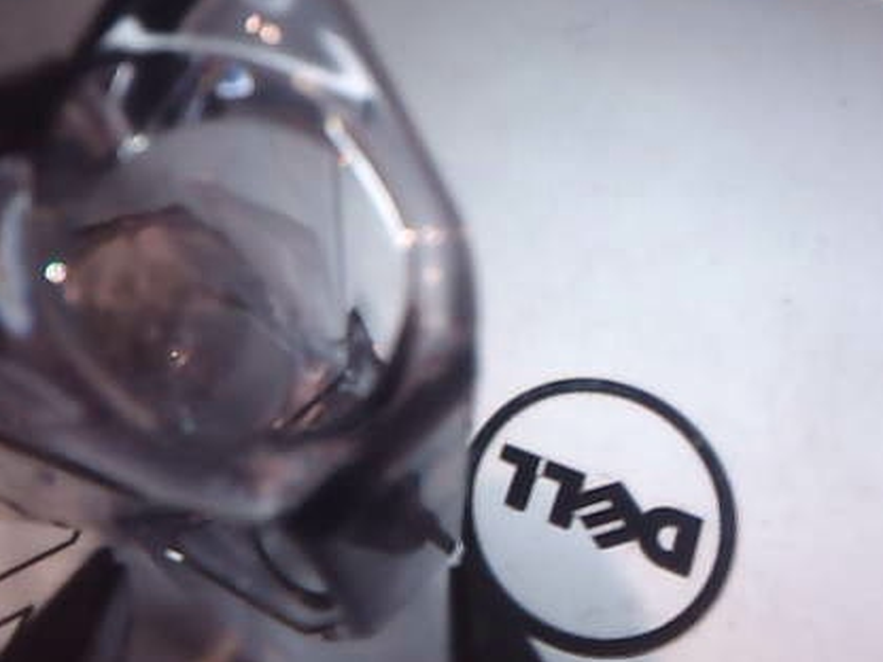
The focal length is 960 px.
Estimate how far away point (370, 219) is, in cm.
17.5
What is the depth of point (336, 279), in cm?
17.0
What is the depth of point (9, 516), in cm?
15.2
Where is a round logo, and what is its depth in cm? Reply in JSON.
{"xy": [599, 510], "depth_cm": 14.4}
